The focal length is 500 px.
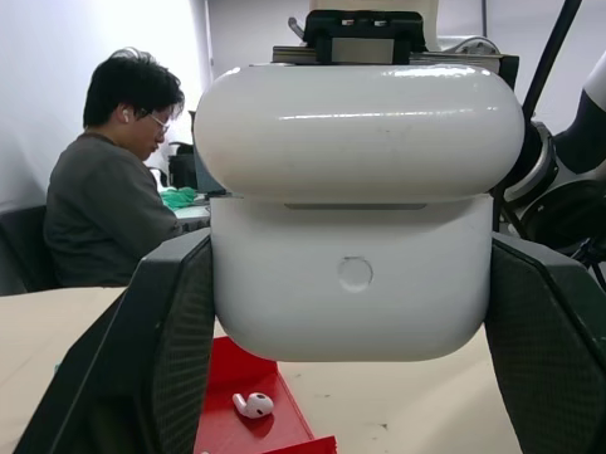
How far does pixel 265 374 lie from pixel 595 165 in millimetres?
269

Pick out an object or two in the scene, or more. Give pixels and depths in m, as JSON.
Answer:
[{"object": "case", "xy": [352, 238], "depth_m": 0.086}]

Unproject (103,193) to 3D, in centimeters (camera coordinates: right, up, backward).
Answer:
(-37.8, 6.5, -94.7)

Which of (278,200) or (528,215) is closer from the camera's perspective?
(278,200)

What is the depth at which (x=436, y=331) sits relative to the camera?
8.6 cm

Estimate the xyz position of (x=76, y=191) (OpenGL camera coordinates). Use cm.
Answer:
(-42.7, 6.7, -94.1)

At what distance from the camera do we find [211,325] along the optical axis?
9.2 cm

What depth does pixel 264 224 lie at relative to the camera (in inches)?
3.42

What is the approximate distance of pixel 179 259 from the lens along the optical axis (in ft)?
0.265

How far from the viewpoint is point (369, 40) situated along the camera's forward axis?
5.95 inches

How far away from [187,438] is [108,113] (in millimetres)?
1099

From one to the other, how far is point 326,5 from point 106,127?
101.4cm

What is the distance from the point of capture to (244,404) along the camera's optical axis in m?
0.315

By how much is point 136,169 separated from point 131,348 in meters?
0.988

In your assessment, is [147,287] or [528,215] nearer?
[147,287]

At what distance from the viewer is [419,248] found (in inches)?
3.35

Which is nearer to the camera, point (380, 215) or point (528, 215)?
point (380, 215)

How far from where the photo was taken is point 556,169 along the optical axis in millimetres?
334
